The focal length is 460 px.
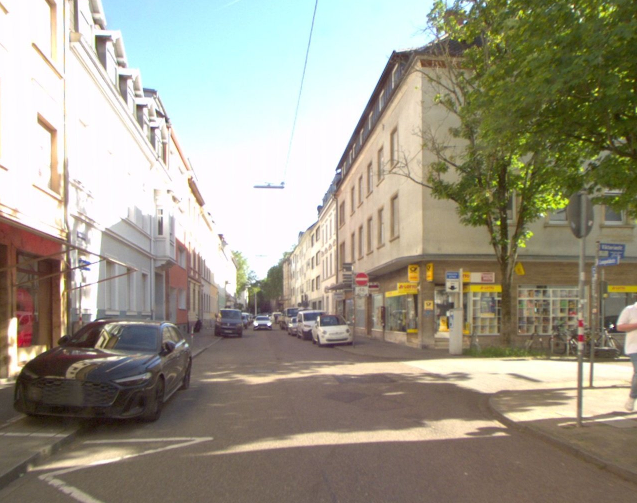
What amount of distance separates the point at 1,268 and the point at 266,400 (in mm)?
6080

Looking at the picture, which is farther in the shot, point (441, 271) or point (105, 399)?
point (441, 271)

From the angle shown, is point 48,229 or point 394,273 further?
point 394,273

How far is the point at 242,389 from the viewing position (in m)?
9.79

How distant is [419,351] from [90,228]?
502 inches

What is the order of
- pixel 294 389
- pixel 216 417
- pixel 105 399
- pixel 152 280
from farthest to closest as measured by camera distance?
1. pixel 152 280
2. pixel 294 389
3. pixel 216 417
4. pixel 105 399

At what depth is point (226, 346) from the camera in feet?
74.0

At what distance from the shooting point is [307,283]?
6893 cm

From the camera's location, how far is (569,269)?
764 inches

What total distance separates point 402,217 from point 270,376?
12.3 meters

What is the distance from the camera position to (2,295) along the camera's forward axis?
8988 millimetres

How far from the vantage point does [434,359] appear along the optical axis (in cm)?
1563

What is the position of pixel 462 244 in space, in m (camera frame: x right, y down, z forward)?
(5.84, -0.19, 19.01)

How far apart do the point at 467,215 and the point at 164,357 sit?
42.7 ft

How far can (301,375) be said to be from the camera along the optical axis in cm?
1177

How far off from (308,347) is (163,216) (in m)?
9.67

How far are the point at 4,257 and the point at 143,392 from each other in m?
5.47

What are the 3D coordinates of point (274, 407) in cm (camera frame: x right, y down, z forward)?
(-79, 281, 787)

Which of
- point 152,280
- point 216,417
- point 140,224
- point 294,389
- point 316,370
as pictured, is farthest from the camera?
point 152,280

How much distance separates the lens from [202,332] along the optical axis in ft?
113

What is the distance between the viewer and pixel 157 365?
674 cm

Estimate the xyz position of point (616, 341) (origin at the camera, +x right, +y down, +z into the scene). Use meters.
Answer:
(4.40, 1.35, 6.81)

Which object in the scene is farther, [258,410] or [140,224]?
[140,224]
